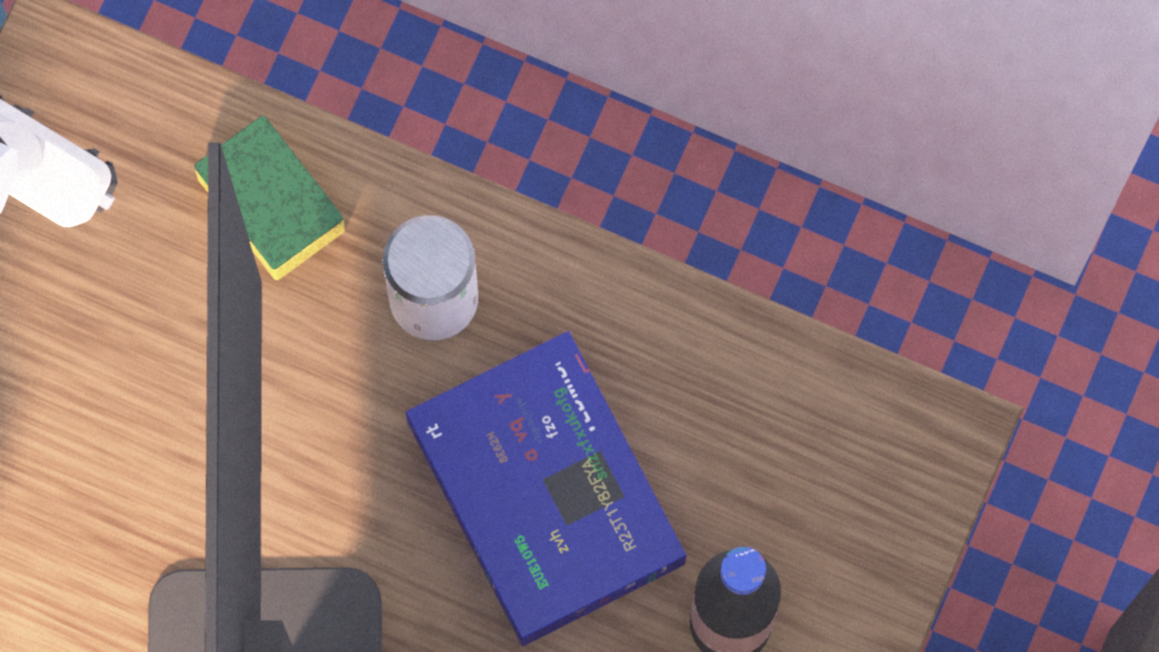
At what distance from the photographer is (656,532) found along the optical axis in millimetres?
3039

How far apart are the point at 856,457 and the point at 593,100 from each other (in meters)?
0.863

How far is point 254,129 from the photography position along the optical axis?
3.110 meters

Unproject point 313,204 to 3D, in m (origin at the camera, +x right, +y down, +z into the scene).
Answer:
(-0.196, -0.090, 3.097)

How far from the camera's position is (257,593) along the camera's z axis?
115.34 inches

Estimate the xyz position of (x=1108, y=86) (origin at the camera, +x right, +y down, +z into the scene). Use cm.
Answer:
(41.3, -18.7, 327.6)

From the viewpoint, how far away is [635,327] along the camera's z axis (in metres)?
3.115

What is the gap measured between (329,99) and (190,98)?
726 mm

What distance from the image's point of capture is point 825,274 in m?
3.840

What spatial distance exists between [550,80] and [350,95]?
0.605 ft

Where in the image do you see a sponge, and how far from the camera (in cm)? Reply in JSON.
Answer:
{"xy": [276, 198], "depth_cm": 309.8}

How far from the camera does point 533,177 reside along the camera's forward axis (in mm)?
3861

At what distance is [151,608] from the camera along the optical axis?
3.056 m

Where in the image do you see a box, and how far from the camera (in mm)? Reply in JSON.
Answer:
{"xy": [545, 488], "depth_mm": 3047}

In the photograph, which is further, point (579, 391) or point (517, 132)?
point (517, 132)

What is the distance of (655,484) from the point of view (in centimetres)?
308.8

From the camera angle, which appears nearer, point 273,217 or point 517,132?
point 273,217

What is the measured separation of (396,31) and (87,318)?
0.844 m

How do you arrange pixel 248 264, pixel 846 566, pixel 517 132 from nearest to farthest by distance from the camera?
1. pixel 248 264
2. pixel 846 566
3. pixel 517 132
